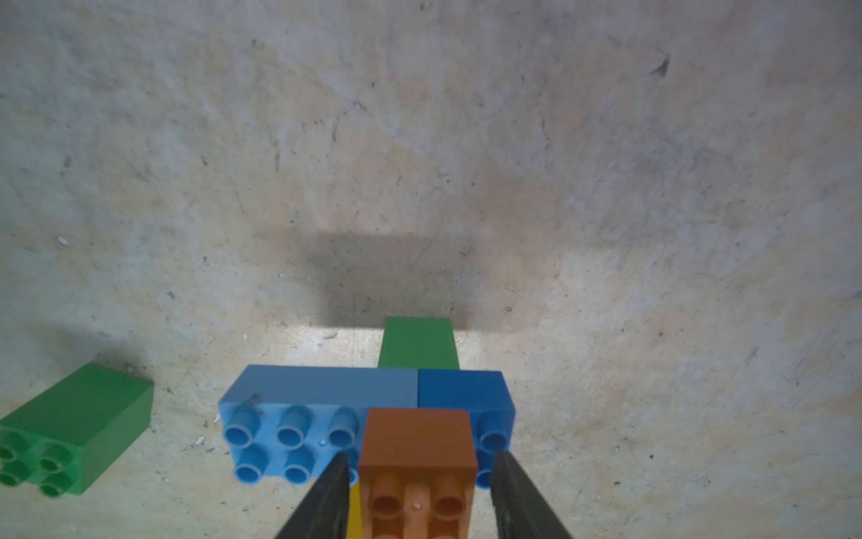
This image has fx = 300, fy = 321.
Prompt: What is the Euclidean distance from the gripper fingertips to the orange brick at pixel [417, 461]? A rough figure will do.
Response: 20 millimetres

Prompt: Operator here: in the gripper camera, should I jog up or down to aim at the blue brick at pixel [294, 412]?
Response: up

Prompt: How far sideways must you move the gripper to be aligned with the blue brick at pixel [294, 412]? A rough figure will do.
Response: left by 42 millimetres

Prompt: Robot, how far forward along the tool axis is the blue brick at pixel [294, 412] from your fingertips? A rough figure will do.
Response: 6 millimetres

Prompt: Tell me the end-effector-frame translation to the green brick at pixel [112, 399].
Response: left by 156 millimetres, down by 25 millimetres, forward by 46 millimetres

